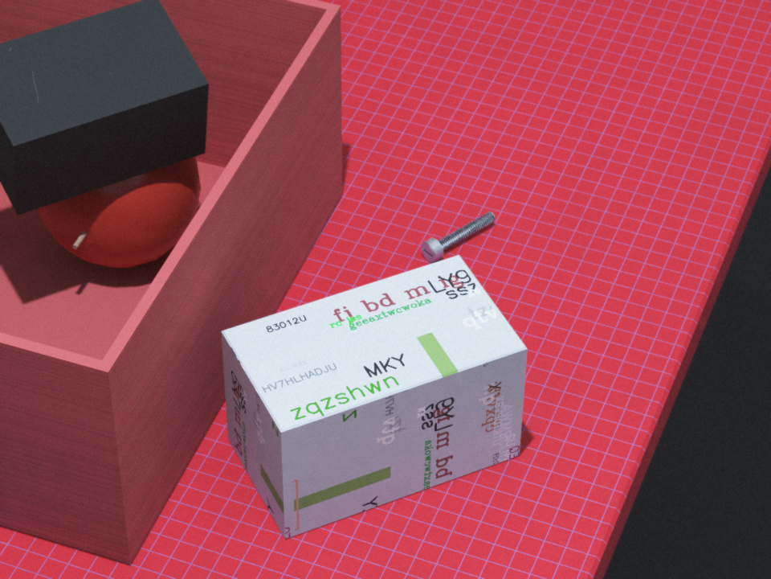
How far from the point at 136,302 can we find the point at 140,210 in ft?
0.181

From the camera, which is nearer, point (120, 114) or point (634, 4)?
point (120, 114)

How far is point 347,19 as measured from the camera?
1230mm

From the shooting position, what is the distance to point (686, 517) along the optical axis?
6.884 ft

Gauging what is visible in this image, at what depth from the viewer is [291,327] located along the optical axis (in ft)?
3.115

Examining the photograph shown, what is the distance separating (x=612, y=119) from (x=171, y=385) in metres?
0.343

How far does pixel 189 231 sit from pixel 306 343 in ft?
0.238

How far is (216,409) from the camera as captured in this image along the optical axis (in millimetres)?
1005

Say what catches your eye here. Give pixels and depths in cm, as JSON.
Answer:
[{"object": "box", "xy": [373, 394], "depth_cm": 92.1}]

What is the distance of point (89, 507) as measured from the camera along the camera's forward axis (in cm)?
92.5

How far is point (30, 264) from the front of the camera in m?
1.074

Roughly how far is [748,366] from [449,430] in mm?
1337

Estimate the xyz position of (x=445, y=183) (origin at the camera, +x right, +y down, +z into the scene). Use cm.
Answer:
(3.1, -5.5, 112.8)

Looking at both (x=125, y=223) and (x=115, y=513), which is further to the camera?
(x=125, y=223)

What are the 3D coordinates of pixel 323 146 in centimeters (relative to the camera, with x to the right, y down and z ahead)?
(-3.1, -7.0, 106.5)

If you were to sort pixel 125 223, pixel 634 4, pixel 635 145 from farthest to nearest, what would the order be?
pixel 634 4
pixel 635 145
pixel 125 223

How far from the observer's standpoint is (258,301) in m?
1.026

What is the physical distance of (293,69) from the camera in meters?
1.000
